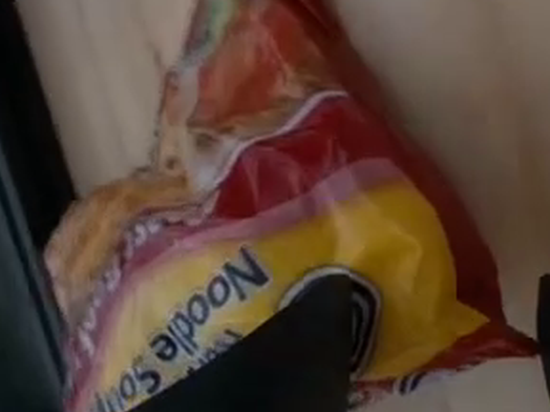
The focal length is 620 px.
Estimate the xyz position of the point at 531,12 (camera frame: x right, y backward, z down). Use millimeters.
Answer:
(50, -114, -38)

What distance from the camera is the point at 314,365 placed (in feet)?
0.244

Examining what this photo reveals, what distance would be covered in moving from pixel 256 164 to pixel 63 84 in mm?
134

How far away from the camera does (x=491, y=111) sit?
12.5 centimetres

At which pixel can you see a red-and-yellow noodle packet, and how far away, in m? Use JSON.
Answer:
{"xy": [272, 231], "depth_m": 0.125}

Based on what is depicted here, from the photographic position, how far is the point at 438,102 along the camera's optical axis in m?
0.133

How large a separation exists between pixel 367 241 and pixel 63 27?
0.529 feet

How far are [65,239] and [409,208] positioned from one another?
0.382ft

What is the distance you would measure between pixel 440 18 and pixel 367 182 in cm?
4.2

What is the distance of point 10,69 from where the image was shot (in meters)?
0.244

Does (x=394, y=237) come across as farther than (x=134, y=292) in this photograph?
No

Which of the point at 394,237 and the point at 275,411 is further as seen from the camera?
the point at 394,237

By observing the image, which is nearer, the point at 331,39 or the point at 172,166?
the point at 331,39

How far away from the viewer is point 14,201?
243mm

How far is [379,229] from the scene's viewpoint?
0.113 metres

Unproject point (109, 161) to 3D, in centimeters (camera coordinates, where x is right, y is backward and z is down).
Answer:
(-5.5, -22.9, -1.6)

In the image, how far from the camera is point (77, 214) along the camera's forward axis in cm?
19.1

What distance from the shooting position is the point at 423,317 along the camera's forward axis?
4.35 inches
